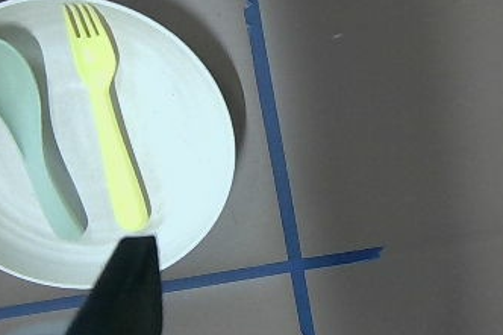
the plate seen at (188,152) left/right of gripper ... left
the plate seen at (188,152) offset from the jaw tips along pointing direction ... 29.3 centimeters
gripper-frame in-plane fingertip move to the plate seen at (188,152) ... left: 10.4 centimeters; down: 7.1 centimeters
